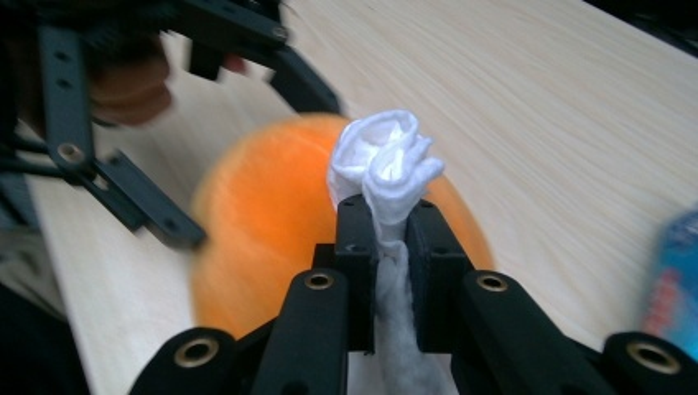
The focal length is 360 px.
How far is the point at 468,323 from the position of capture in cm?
6.4

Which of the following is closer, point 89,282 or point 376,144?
point 376,144

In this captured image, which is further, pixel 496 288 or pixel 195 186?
pixel 195 186

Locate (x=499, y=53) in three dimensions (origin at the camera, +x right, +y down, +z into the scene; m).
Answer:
(0.154, -0.147, 0.363)

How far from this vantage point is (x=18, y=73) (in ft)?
0.407

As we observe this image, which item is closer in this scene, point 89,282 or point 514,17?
point 89,282

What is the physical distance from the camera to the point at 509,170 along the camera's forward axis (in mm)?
271

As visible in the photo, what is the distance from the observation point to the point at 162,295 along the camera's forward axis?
0.649 feet

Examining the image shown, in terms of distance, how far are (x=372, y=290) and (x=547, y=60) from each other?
38.3 cm

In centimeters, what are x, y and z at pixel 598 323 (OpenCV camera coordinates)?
(14.5, 7.3, 20.7)

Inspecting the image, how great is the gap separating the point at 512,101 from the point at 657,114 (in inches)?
5.34

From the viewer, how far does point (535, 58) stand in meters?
0.363

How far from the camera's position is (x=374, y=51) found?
34.8 centimetres

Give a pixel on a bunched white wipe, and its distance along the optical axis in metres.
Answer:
[384,165], 0.098 metres

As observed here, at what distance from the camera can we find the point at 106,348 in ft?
0.592

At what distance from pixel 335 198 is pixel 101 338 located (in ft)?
0.525

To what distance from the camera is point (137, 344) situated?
18.2cm
